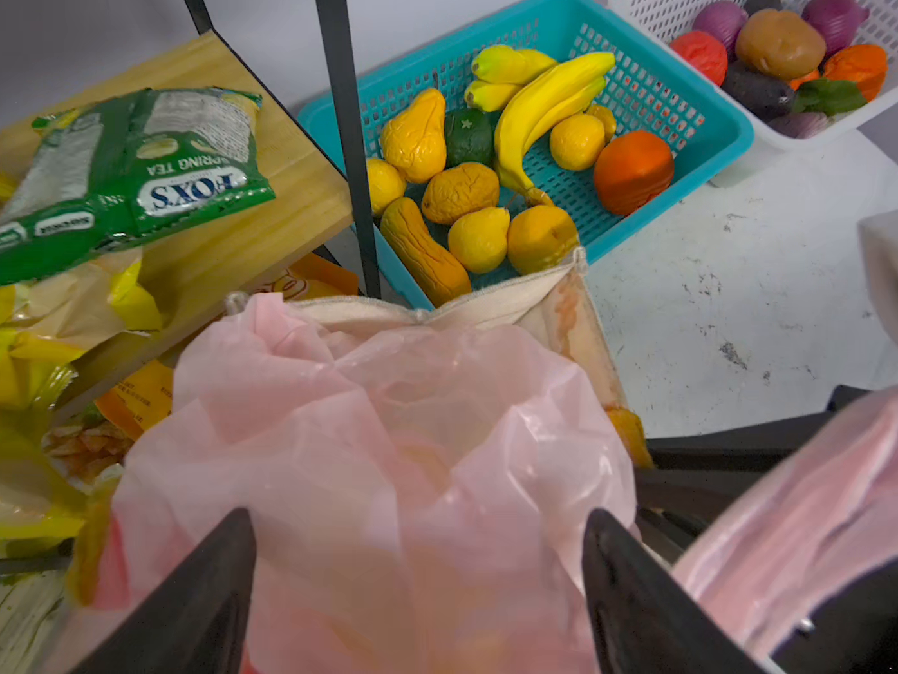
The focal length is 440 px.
(1) Suppose wrapping paper unrolled sideways across the frame reached the orange toy fruit @ [634, 171] first and the yellow toy fruit @ [479, 231] second. Which edge, left or right, did it start at?
Solution: right
(2) In the image, which direction should the yellow toy fruit @ [479, 231] be nudged to increase its distance from the orange toy fruit @ [634, 171], right or left?
Solution: left
